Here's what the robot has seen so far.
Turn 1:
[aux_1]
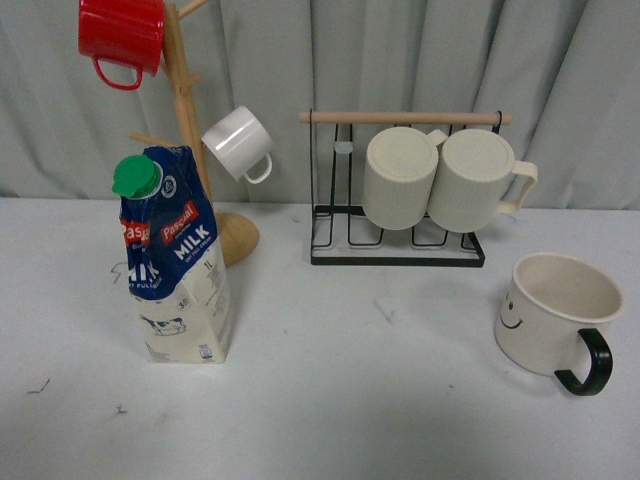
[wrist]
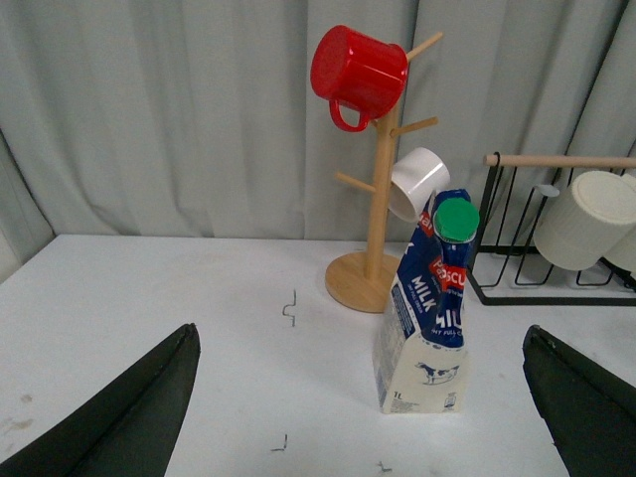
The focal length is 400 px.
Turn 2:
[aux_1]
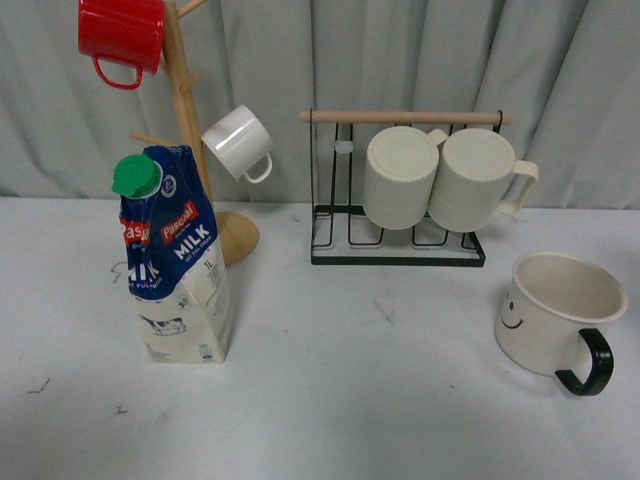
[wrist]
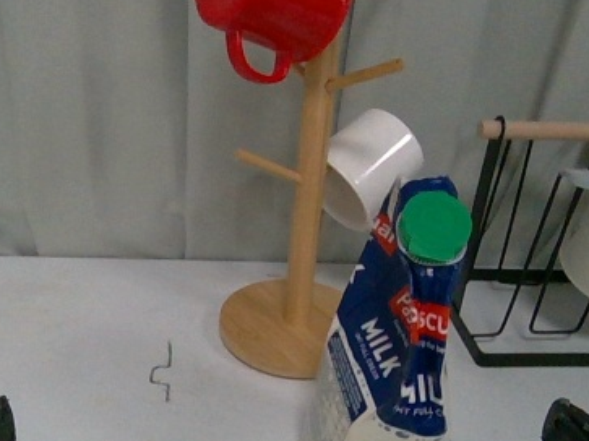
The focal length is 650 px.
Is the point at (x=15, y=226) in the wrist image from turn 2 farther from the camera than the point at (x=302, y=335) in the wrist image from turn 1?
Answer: yes
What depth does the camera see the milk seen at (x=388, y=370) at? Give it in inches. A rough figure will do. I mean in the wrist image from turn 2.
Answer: 13
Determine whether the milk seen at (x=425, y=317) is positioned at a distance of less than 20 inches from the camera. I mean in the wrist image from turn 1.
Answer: yes
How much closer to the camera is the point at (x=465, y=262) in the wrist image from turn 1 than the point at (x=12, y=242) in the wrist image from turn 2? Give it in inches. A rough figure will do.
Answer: 12
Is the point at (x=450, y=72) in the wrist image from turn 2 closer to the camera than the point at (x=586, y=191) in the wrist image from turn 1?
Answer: no
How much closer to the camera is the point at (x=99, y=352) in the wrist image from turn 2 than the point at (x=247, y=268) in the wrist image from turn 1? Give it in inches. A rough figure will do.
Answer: 3
